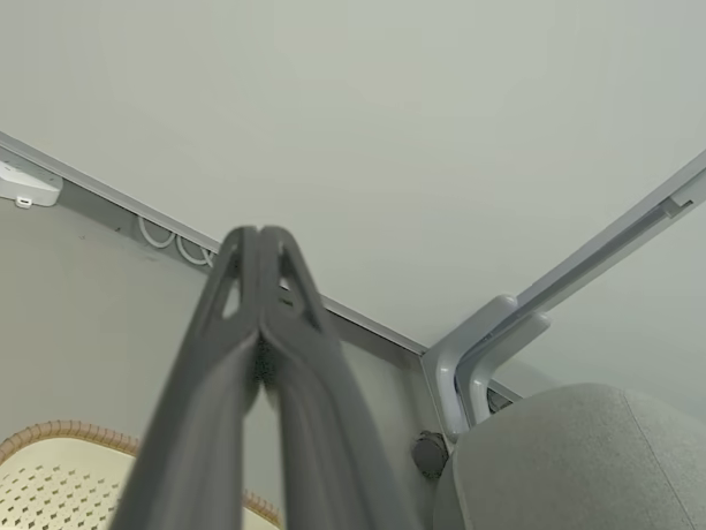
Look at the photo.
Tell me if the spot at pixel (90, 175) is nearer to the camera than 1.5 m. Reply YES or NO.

YES

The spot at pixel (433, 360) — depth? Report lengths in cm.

Approx. 101.0 cm

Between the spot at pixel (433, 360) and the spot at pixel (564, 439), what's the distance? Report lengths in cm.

Approx. 34.7 cm

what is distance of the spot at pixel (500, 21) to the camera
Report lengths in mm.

Approx. 639 mm

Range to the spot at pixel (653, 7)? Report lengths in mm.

Approx. 650 mm

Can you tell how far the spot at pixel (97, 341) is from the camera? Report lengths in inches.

Approx. 26.1 in

